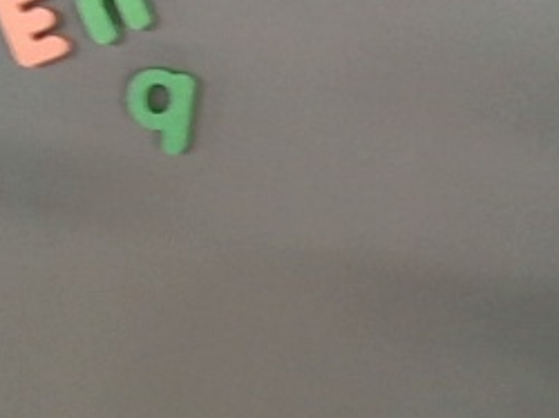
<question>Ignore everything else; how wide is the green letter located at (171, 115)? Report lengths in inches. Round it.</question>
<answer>~1 in</answer>
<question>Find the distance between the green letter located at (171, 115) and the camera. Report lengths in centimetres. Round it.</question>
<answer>~34 cm</answer>
